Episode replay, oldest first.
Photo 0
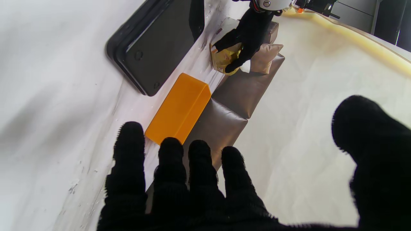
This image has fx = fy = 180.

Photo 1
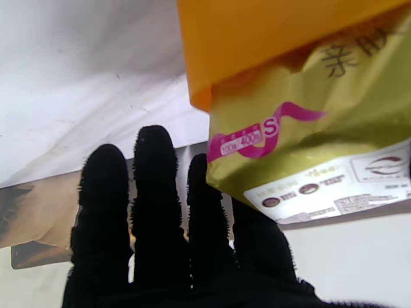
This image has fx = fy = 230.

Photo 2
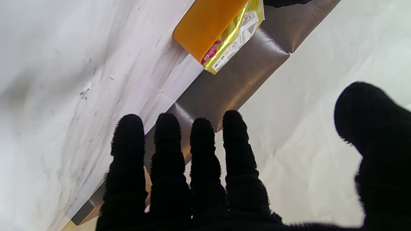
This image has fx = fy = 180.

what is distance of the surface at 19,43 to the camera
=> 11.3 centimeters.
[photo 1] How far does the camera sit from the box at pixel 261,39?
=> 8.7 centimeters.
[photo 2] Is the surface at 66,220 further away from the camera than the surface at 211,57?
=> Yep.
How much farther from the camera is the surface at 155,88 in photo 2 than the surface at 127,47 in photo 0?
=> 19.3 centimeters.
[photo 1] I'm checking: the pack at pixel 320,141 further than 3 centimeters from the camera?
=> Yep.
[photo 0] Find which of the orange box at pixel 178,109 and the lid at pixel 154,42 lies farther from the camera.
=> The orange box.
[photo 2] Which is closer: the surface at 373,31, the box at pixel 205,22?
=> The box at pixel 205,22.
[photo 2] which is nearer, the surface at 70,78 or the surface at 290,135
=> The surface at 70,78.
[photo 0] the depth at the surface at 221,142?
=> 69.2 centimeters.
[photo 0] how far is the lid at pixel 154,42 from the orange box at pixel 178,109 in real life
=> 16.5 centimeters.
